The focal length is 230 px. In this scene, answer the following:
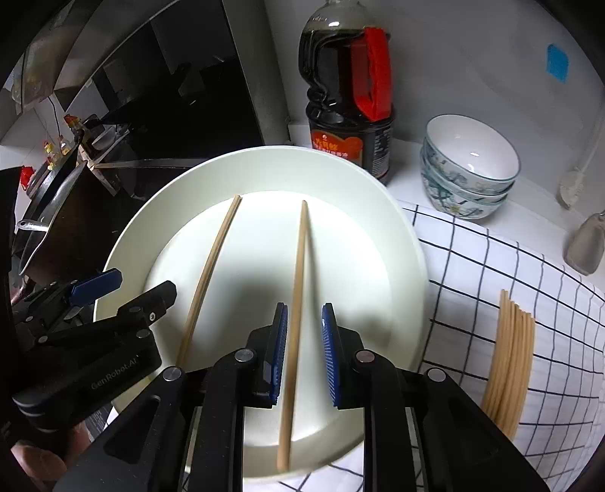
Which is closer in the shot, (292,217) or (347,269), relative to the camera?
(347,269)

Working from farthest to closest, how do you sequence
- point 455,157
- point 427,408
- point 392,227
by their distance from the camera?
1. point 455,157
2. point 392,227
3. point 427,408

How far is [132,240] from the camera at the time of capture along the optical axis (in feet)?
0.677

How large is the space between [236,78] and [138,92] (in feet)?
0.757

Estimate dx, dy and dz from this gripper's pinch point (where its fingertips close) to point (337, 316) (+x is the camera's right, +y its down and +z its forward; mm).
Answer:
(26, 11, 55)

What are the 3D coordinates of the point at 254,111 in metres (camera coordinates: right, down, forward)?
(-0.063, -0.187, 0.250)

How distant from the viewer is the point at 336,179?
21.0 cm

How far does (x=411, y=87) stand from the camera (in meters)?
0.211

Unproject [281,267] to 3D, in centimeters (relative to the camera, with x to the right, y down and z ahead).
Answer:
(-2.1, 0.8, 21.4)

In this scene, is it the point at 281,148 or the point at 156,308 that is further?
the point at 281,148

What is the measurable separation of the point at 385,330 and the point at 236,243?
0.165 meters

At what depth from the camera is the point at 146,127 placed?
33.5cm

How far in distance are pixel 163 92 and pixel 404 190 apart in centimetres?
39.4

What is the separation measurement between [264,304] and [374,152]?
0.620 feet

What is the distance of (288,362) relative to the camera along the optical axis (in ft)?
0.552

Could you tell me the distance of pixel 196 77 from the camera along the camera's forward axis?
21.6 centimetres

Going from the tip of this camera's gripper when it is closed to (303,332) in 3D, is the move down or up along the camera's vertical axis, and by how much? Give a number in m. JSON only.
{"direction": "down", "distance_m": 0.023}

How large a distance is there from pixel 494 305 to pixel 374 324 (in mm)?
144

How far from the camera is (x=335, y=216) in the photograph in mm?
232

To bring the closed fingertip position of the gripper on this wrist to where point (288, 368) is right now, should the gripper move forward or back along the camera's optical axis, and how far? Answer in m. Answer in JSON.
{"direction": "forward", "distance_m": 0.037}

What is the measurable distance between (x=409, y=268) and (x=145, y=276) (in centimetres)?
27.1

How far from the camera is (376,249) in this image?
0.674 feet

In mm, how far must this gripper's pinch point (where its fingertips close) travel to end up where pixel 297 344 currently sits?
57

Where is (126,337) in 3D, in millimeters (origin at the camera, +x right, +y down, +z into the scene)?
(-82, 37, 80)

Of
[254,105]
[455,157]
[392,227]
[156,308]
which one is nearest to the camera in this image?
[156,308]

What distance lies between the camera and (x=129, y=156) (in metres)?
0.502

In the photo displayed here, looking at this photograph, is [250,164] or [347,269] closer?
[347,269]
